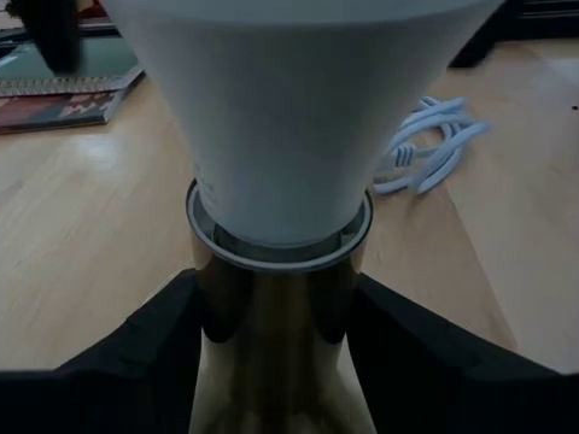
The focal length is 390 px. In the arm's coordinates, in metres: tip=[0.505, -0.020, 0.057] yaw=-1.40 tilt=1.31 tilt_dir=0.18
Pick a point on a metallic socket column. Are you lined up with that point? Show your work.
Metallic socket column: pixel (278, 326)
Where the gripper would land if lowered vertically: (274, 389)
Error right in the image ≈ 0.000 m
Error up in the image ≈ -0.022 m (measured in the arm's xy plane; from this camera angle, the point appears above the landing spot)
Image right, in the arm's axes = (cos(yaw), sin(yaw)) = (cos(-1.40), sin(-1.40)) = (0.170, -0.985)
Image up, in the arm's axes = (-sin(yaw), cos(yaw)) = (0.985, 0.170)
Move = error right · image right + error up · image up = 0.000 · (0.170, -0.985) + (-0.022) · (0.985, 0.170) = (-0.022, -0.004) m
Goal = tip + move = (0.505, -0.020) + (-0.022, -0.004) = (0.483, -0.024) m
Distance to move = √((-0.022)² + (-0.004)²) = 0.022 m
Lined up (within 0.02 m)? 0.022 ≥ 0.02, so no
